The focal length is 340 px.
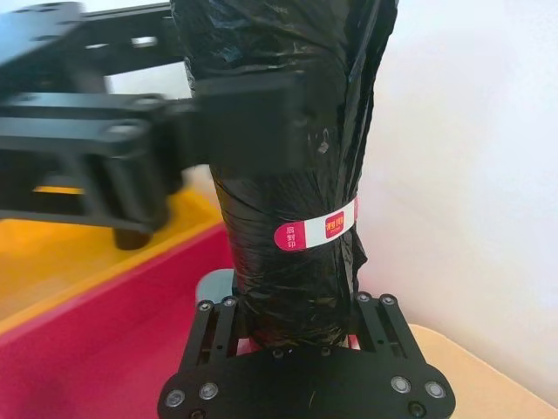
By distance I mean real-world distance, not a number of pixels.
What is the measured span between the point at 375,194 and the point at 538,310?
0.141 meters

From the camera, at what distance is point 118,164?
7.3 centimetres

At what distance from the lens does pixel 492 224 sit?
0.237 m

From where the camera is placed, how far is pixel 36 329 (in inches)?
9.43

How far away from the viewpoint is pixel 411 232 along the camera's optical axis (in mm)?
283

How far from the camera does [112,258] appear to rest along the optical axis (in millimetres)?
387

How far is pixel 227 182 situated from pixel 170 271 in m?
0.245

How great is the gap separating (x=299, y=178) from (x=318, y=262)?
33mm

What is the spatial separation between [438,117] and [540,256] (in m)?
0.113

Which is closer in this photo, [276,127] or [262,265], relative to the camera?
[276,127]

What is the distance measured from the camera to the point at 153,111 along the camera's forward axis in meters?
0.077

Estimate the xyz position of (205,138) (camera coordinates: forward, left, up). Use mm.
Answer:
(83, 18, 17)

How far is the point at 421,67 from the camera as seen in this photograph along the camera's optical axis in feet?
0.746

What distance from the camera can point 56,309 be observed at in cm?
25.0

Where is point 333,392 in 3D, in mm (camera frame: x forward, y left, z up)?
(100, -16, -54)

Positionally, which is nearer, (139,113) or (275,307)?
(139,113)

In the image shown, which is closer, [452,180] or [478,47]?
[478,47]
